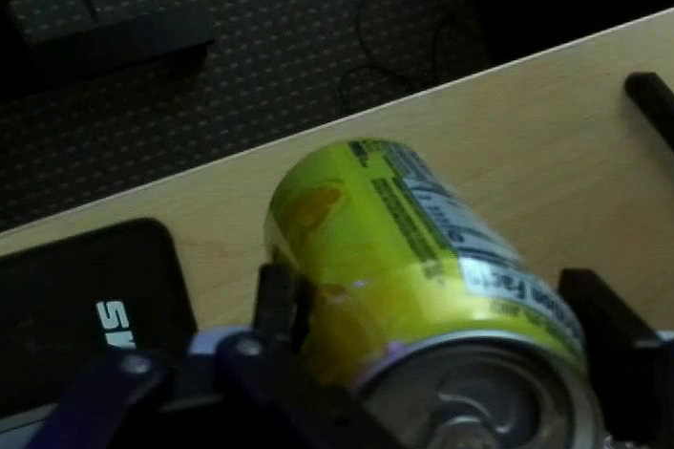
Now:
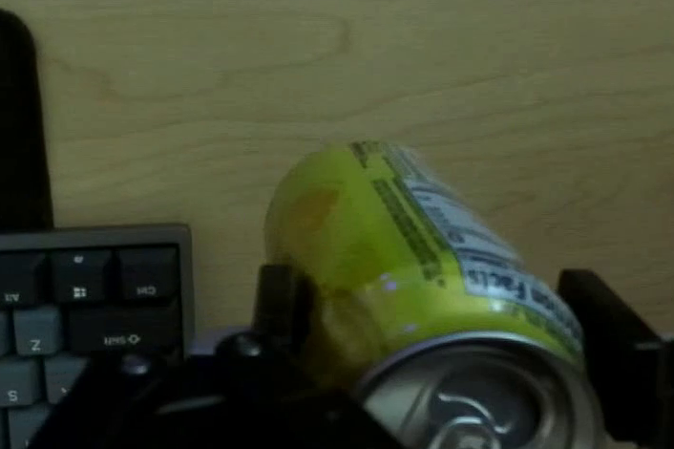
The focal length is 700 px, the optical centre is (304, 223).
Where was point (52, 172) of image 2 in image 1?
[197, 317]
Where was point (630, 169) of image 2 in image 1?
[586, 212]
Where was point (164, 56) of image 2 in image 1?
[254, 220]
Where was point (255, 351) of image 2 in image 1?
on the gripper
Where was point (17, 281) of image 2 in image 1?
hidden
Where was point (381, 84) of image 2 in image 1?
hidden
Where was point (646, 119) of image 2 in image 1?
[583, 177]
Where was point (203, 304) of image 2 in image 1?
hidden
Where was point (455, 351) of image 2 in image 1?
moved
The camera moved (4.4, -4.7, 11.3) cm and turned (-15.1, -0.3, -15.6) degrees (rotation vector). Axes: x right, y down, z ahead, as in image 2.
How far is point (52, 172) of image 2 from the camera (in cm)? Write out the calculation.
In image 1: (197, 317)
Lens distortion: small
Without the rotation = (197, 317) rotated by (15.1, 0.3, 15.6) degrees = (204, 102)
Shift in x = 204 - 52 = 152 px
Pixels from centre = 204 - 304 = -100 px
Depth = (focal length · move right - pixels from centre · move ahead) / shift = (700 · 4.4 - (-100) · 11.3) / 152 = (3080 - (-1130)) / 152 = 4210 / 152 = 27.7 cm
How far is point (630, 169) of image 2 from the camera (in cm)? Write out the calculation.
In image 1: (586, 212)
Lens distortion: small
Without the rotation = (586, 212) rotated by (15.1, 0.3, 15.6) degrees = (615, 105)
Shift in y = 105 - 169 = -64 px
Pixels from centre = 105 - 223 = -118 px
Depth = (focal length · move down - pixels from centre · move ahead) / shift = (700 · (-4.7) - (-118) · 11.3) / (-64) = (-3290 - (-1333.4)) / (-64) = -1956.6 / (-64) = 30.6 cm
